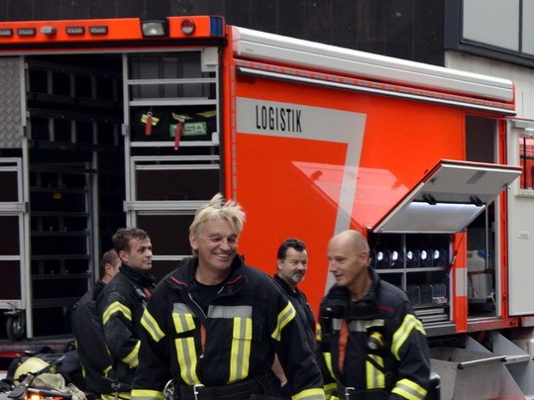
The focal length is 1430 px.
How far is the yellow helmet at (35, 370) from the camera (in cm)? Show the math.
Opposite edges: (17, 385), (54, 361)
Physical size ≈ 31.1 cm
Size in the image = sqrt((54 - 17)^2 + (385 - 361)^2) = 44 px
Depth = focal length * physical size / size in the image = 1430 * 31.1 / 44 = 1010.8 cm
